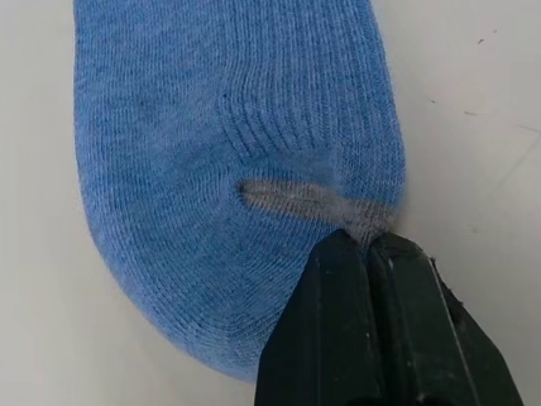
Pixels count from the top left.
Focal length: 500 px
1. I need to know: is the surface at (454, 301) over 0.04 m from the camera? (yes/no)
Yes
